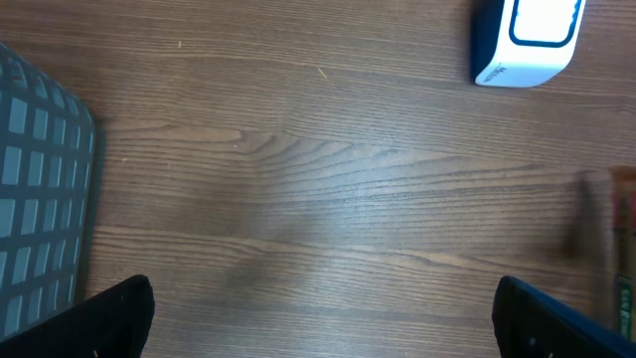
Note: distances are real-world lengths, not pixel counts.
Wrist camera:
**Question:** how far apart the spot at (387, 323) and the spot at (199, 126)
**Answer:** 32cm

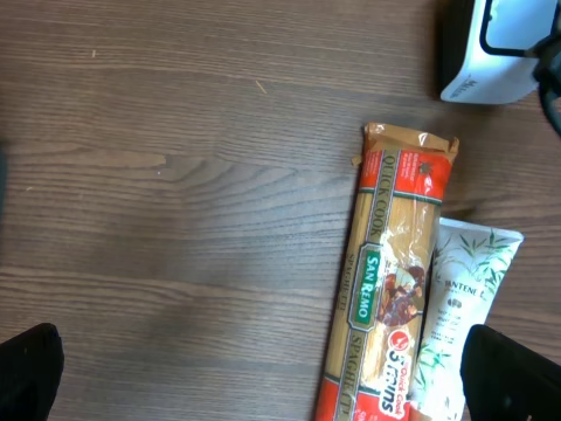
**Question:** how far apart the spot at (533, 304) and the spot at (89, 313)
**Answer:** 46cm

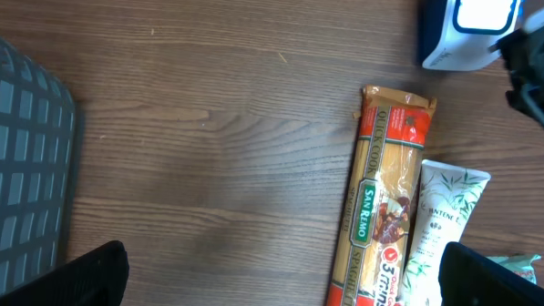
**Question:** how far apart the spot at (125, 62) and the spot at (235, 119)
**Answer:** 16cm

